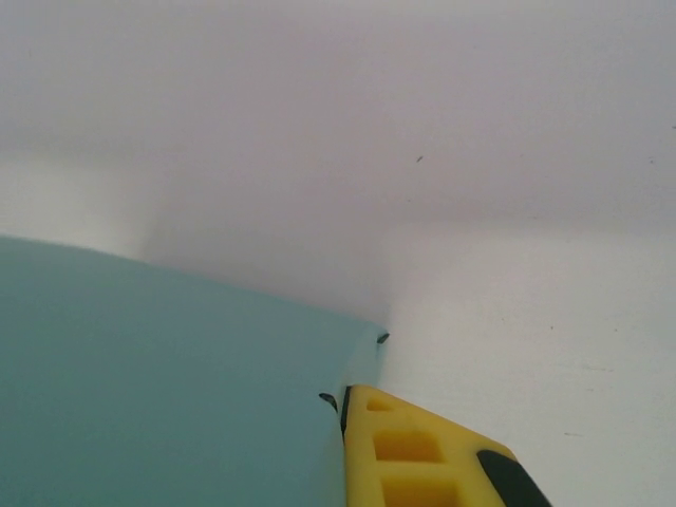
Operator: How far away from the viewer does the point at (467, 426) sit? Answer in a sentence.
Robot: The point at (467, 426) is at a depth of 7.9 in.
Operator: How far away from the viewer does the point at (240, 131) sit? Answer in a sentence.
Robot: The point at (240, 131) is at a depth of 9.5 in.
Operator: How far away from the viewer does the point at (388, 61) sit? Answer in a sentence.
Robot: The point at (388, 61) is at a depth of 9.3 in.
Operator: How far away from the viewer does the point at (546, 78) sit? Answer in a sentence.
Robot: The point at (546, 78) is at a depth of 8.7 in.
Operator: How far away from the viewer does the point at (7, 236) sit? Answer in a sentence.
Robot: The point at (7, 236) is at a depth of 10.0 in.
Operator: How far away from the viewer does the point at (341, 263) sit? Answer in a sentence.
Robot: The point at (341, 263) is at a depth of 8.7 in.
